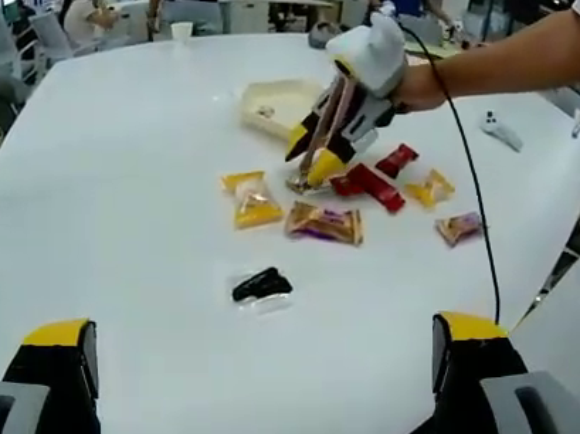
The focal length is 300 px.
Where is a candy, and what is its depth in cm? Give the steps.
Location: (305, 221)
Endpoints: (286, 217), (362, 228)
Span in pixels = √((362 − 286)² + (228 − 217)²) = 77 px
Real span ≈ 8.4 cm
Depth = focal length × real span ÷ span in pixels = 300 × 8.4 ÷ 77 = 32.7 cm
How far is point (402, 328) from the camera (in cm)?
22.8
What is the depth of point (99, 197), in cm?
33.9
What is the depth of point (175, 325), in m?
0.226
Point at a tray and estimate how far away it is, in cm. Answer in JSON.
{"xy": [274, 105], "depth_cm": 54.6}
